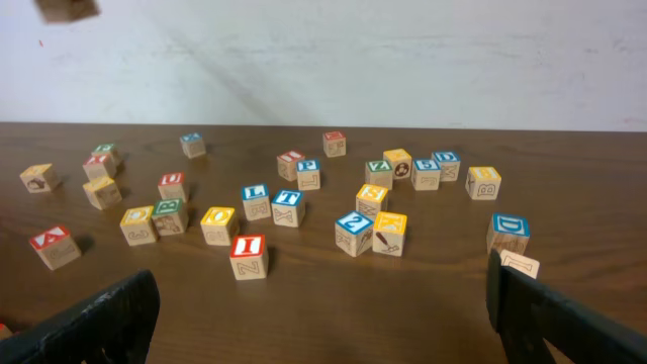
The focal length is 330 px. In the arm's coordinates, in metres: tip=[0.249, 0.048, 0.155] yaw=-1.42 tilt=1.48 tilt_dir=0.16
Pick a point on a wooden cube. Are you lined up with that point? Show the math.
Wooden cube: at (57, 249)
Going straight down, the gripper lands: below the picture
Gap right in the picture ≈ -0.282 m
Gap up in the picture ≈ 0.186 m
Picture right, in the arm's axes = (cos(yaw), sin(yaw)) = (cos(-1.42), sin(-1.42)) = (0.150, -0.989)
Picture up, in the arm's axes = (-sin(yaw), cos(yaw)) = (0.989, 0.150)
Move = gap right * picture right + gap up * picture up = -0.282 * (0.150, -0.989) + 0.186 * (0.989, 0.150) = (0.142, 0.307) m
Goal = tip + move = (0.249, 0.048) + (0.142, 0.307) = (0.391, 0.355) m
Length of the move = sqrt(0.142^2 + 0.307^2) = 0.338 m
Lined up (within 0.02 m)? 0.338 >= 0.02, so no
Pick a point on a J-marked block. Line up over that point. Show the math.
J-marked block: at (220, 226)
Going straight down, the gripper lands: below the picture
Gap right in the picture ≈ -0.116 m
Gap up in the picture ≈ 0.207 m
Picture right, in the arm's axes = (cos(yaw), sin(yaw)) = (cos(-1.42), sin(-1.42)) = (0.150, -0.989)
Picture up, in the arm's axes = (-sin(yaw), cos(yaw)) = (0.989, 0.150)
Move = gap right * picture right + gap up * picture up = -0.116 * (0.150, -0.989) + 0.207 * (0.989, 0.150) = (0.187, 0.146) m
Goal = tip + move = (0.249, 0.048) + (0.187, 0.146) = (0.436, 0.194) m
Length of the move = sqrt(0.187^2 + 0.146^2) = 0.237 m
Already lined up (within 0.02 m)? 0.237 >= 0.02, so no
